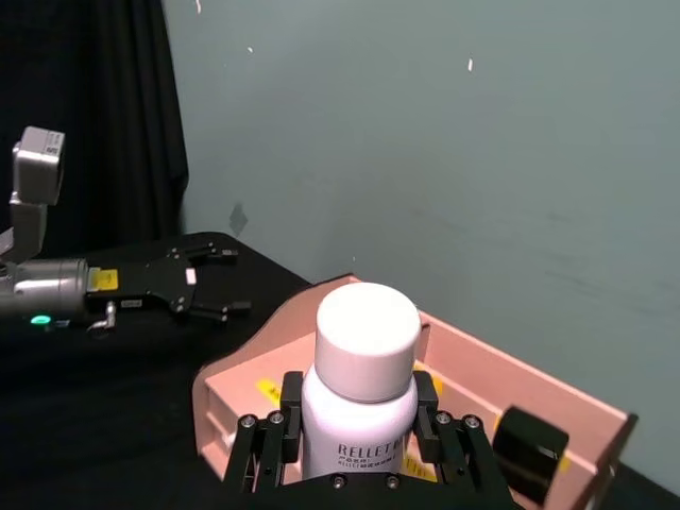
Question: So is the spot at 429,260 further from the camera than 1200 millimetres, would you say?
Answer: No.

Question: What's the length of the vector from the spot at 232,473 to the spot at 564,197? In mm, please. Leave out the unit.
Answer: 414

Question: Estimate the distance between the camera and the spot at 564,197. In mm, please. Leave out the unit.
Answer: 418

Question: Could you estimate how far the spot at 412,494 is from the camera? In mm, please. Leave out the unit.
Answer: 100

Question: distance camera the spot at 240,296
In mm, please. Leave out the unit.
Answer: 673

Question: How far off is the spot at 104,427 from whoever took this picture? In mm, please. Leave out the unit.
Answer: 406

Question: Please determine how far apart the spot at 429,260 and the spot at 412,494 are. In mm, please. Leave out the unit.
Answer: 468

Question: how far is it the spot at 240,296 to the spot at 414,18
In mm, please. Leave out the unit.
Answer: 463

